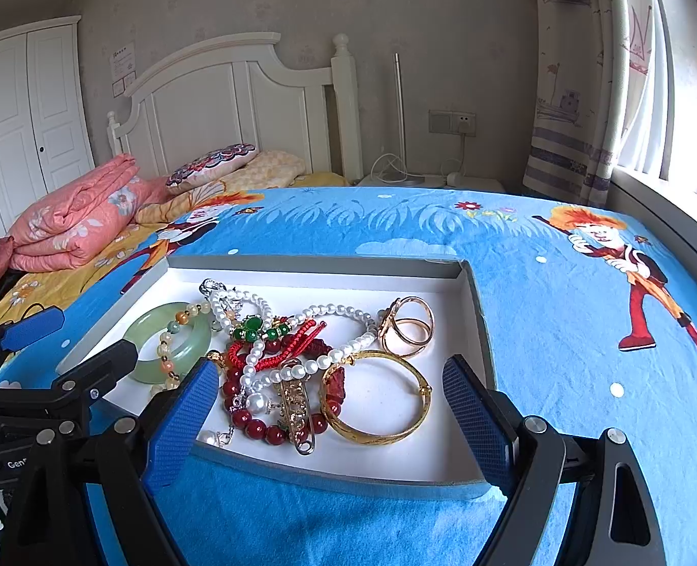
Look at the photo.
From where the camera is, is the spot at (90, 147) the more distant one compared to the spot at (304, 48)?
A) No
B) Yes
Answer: B) Yes
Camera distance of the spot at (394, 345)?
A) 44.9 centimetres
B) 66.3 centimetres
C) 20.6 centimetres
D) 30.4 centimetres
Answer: C) 20.6 centimetres
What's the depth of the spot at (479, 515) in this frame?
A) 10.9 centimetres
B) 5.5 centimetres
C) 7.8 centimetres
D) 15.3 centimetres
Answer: A) 10.9 centimetres
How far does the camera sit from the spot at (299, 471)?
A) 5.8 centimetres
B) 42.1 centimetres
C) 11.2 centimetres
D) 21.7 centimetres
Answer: C) 11.2 centimetres
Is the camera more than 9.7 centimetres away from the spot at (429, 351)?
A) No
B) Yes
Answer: B) Yes
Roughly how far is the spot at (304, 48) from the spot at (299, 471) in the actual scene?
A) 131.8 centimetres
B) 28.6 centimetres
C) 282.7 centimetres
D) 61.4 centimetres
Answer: A) 131.8 centimetres
